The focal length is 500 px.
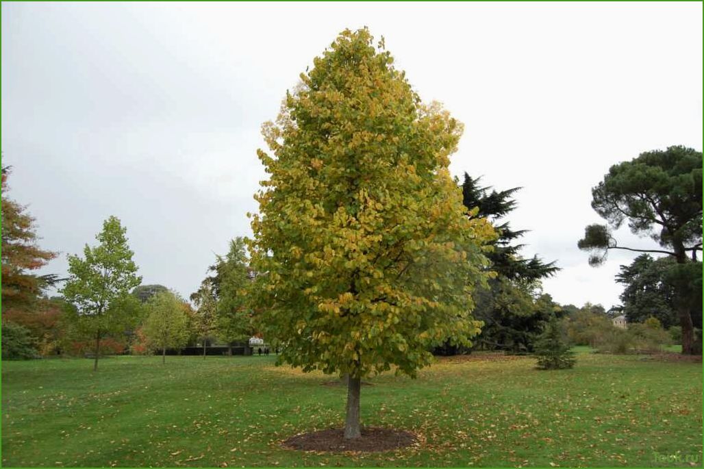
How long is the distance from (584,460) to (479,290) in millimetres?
21848

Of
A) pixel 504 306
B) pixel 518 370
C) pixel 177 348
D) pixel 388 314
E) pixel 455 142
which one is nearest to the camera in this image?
pixel 388 314

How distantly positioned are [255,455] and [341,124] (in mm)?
6128

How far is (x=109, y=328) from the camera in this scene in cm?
2545

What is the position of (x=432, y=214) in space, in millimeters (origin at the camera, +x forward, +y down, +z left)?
(8281, -328, -1327)

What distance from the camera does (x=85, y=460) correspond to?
877 cm

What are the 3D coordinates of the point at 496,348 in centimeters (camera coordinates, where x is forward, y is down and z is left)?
(3531, 800, -1014)

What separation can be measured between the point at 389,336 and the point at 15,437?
8695 millimetres

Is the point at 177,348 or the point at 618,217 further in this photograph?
the point at 177,348

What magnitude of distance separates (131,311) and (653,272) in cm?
5765

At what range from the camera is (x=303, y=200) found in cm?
927

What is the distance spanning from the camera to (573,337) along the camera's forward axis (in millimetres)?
47406

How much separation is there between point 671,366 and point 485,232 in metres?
18.2

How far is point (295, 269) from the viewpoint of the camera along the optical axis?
27.7ft

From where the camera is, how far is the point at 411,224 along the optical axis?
8.12 meters

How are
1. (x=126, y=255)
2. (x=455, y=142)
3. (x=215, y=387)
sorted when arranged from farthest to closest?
1. (x=126, y=255)
2. (x=215, y=387)
3. (x=455, y=142)

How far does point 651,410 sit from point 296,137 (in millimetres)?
9983

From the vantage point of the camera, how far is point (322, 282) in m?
8.30

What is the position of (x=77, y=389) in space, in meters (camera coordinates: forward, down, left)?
(18.50, 5.70, 10.11)

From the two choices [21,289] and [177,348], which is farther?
[177,348]

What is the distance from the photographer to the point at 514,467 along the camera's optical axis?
7613 millimetres

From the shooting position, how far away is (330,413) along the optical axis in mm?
12477

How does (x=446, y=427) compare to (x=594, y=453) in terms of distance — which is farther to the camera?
(x=446, y=427)
